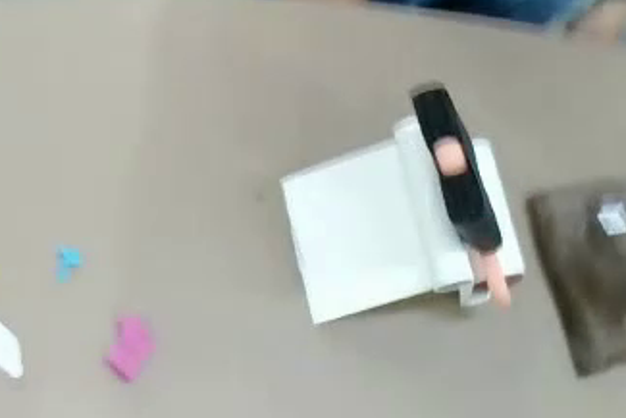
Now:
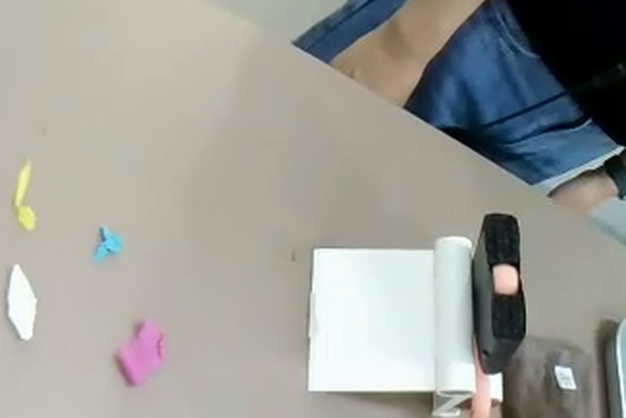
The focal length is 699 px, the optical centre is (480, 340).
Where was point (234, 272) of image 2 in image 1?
[202, 236]
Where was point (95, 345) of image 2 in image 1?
[84, 356]
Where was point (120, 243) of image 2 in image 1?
[79, 255]
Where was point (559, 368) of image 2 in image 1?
[603, 215]
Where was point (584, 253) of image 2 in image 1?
[610, 82]
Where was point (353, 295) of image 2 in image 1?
[330, 216]
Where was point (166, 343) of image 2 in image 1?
[151, 329]
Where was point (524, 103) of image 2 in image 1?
out of view
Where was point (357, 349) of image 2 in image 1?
[347, 269]
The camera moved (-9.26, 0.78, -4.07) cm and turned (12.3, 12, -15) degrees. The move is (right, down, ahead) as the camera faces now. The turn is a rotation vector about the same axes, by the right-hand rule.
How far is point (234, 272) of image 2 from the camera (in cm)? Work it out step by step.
Match in image 1: (202, 236)
Lens distortion: too large to triangulate
Depth ≈ 42.8 cm
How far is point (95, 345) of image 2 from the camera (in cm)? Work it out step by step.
Match in image 1: (84, 356)
Lens distortion: too large to triangulate
Depth ≈ 34.2 cm
